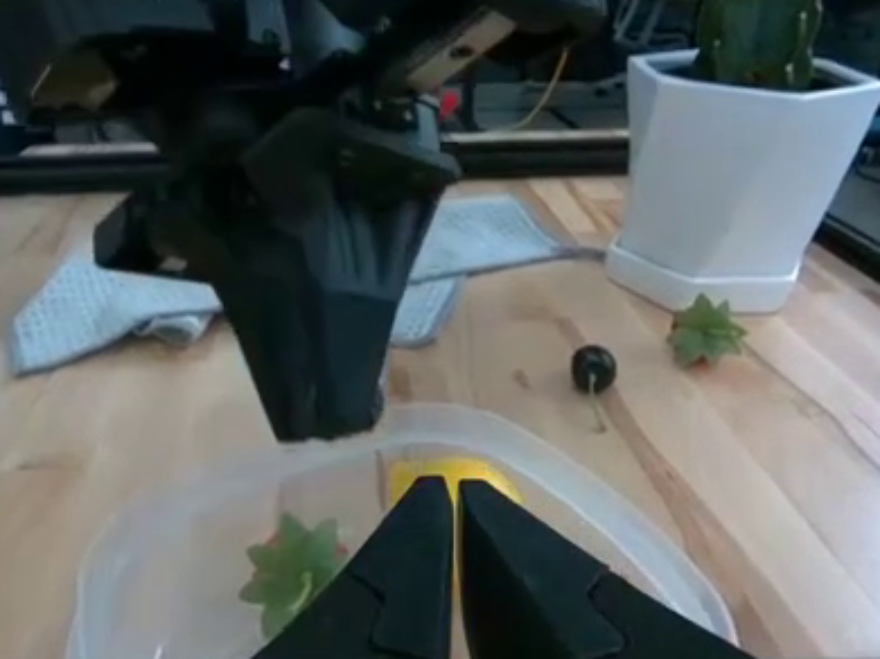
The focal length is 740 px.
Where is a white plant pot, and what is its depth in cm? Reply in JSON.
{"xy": [743, 152], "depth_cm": 41.1}
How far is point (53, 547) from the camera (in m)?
0.30
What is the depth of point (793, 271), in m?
0.46
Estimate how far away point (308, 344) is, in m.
0.19
